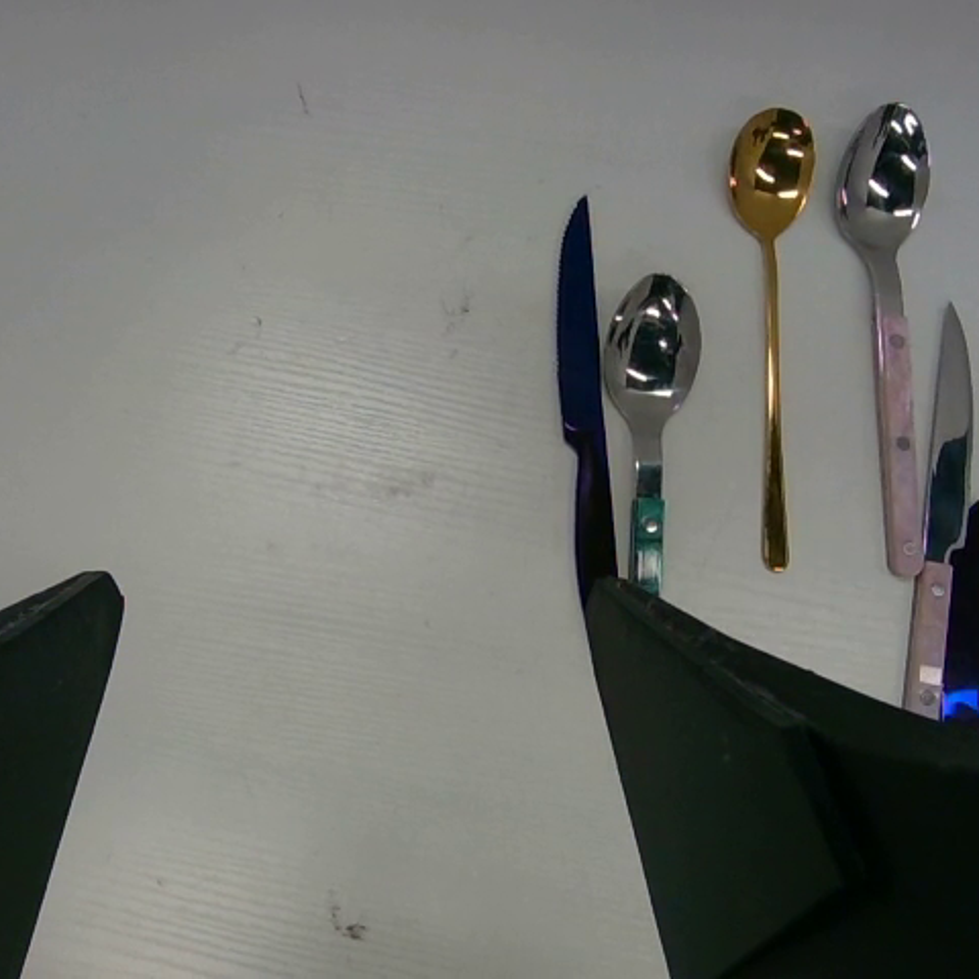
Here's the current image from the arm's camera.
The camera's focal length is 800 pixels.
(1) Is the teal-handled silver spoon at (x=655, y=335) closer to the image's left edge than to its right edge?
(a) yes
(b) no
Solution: b
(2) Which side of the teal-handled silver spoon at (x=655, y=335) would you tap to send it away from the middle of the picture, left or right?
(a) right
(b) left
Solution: b
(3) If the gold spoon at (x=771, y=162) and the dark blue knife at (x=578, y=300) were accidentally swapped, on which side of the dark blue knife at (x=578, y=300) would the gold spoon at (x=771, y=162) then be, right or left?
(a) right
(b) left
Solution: b
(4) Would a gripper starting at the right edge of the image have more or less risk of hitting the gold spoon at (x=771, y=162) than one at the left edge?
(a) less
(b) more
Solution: b
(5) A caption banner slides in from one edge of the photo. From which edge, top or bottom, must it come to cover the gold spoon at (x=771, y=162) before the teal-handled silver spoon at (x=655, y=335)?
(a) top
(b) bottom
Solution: a
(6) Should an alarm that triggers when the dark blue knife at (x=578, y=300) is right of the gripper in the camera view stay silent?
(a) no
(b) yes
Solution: a
